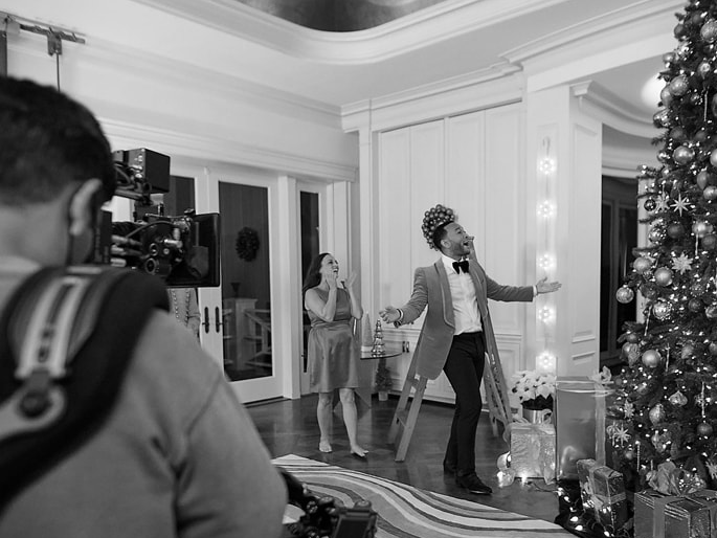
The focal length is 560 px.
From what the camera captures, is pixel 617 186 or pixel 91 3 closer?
pixel 91 3

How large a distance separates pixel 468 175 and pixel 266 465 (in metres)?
4.27

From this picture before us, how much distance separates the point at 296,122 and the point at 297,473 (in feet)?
10.7

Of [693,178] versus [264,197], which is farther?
[264,197]

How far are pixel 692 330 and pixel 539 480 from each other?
1.34m

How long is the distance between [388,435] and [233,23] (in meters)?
3.03

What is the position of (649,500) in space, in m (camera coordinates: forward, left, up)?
(2.15, -1.18, -0.94)

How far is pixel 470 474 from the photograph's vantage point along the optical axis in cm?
297

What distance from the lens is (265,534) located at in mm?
722

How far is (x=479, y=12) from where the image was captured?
3.55m

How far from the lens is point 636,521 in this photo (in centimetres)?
220

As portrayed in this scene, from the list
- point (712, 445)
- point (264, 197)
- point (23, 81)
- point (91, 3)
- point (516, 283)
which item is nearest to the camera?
point (23, 81)

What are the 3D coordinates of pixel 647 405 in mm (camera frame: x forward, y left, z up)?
(2328, -1267, -599)

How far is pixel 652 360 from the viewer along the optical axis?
2247 mm

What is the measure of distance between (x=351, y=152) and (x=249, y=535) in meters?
5.28

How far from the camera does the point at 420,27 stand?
3886mm

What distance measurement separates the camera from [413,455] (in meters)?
3.59

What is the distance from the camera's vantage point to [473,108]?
4637mm

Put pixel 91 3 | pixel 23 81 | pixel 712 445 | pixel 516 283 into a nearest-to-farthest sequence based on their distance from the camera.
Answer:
pixel 23 81 < pixel 712 445 < pixel 91 3 < pixel 516 283

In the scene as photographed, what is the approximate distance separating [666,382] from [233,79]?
399 centimetres

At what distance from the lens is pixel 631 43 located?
3353 mm

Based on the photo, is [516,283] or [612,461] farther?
[516,283]

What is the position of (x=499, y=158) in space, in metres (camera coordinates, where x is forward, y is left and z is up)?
(4.52, -1.17, 0.91)
